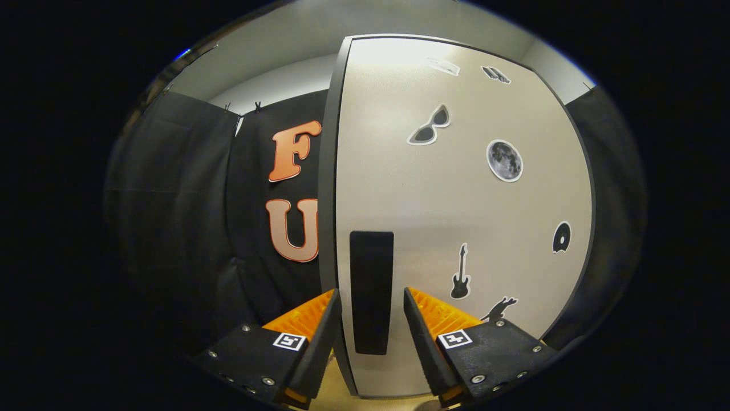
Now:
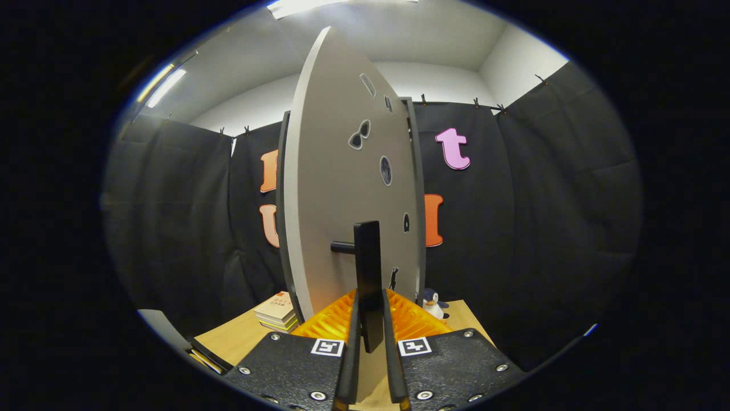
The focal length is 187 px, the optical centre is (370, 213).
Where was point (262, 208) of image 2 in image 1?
[270, 203]
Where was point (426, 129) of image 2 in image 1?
hidden
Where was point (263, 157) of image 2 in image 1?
[276, 137]
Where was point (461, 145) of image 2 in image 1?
hidden
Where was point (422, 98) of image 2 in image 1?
hidden
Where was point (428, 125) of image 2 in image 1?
hidden
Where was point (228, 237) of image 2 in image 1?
[225, 238]
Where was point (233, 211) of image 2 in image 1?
[232, 205]
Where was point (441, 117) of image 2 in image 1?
hidden
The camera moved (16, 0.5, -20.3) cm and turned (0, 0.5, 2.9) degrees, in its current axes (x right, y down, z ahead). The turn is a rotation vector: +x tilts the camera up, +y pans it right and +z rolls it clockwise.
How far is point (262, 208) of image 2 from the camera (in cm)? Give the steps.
Match in image 1: (270, 203)
Lens distortion: too large to triangulate
Depth by eye ≈ 94.4 cm
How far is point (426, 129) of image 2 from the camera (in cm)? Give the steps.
Match in image 1: hidden, so can't triangulate
Depth by eye ≈ 86.6 cm
